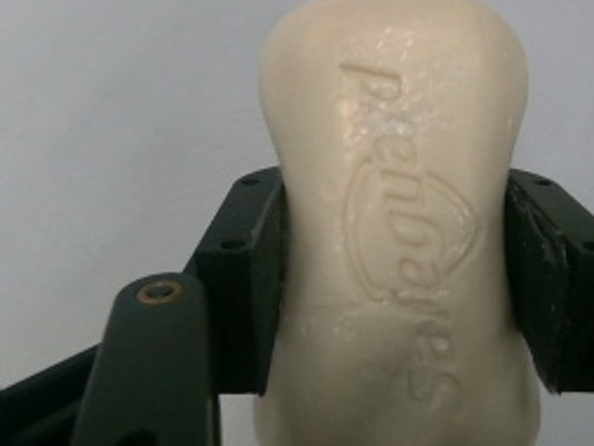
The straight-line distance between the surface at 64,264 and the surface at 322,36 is 4.9 in.
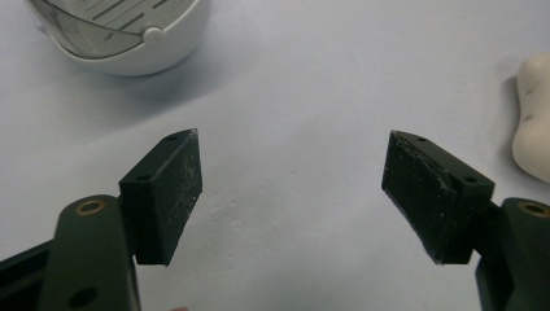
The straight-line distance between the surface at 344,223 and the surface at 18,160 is 7.0 in.
